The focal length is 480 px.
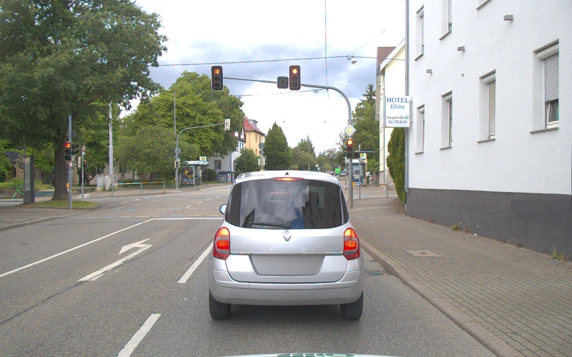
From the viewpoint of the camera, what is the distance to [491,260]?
7999 mm

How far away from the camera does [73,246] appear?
10.9 metres

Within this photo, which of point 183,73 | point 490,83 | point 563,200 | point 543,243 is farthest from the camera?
point 183,73

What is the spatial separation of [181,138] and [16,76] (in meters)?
31.5

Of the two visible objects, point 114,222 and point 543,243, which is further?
point 114,222

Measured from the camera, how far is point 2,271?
8.07 meters

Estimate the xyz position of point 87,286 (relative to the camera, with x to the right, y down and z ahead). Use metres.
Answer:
(-2.80, 1.46, 6.63)

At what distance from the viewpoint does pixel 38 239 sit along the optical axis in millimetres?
12236

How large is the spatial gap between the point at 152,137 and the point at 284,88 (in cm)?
3251

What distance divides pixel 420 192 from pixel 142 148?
3938 centimetres

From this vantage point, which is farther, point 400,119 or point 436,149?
point 400,119

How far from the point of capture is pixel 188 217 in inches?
682

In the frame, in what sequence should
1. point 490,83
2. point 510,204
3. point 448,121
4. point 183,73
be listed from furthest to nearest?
point 183,73 → point 448,121 → point 490,83 → point 510,204

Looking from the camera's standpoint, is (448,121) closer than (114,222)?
Yes

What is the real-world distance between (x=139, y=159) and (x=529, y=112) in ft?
148

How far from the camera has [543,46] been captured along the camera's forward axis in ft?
28.4

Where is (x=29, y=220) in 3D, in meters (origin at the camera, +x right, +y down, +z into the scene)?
(-9.07, 1.50, 16.72)

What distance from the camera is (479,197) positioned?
1116 cm

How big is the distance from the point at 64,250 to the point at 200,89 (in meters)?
60.3

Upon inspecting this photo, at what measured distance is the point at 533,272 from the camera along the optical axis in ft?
23.1

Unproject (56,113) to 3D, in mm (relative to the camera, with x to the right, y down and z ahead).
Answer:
(-12116, -3075, 24927)

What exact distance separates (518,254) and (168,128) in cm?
5714

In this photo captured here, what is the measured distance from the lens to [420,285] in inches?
258
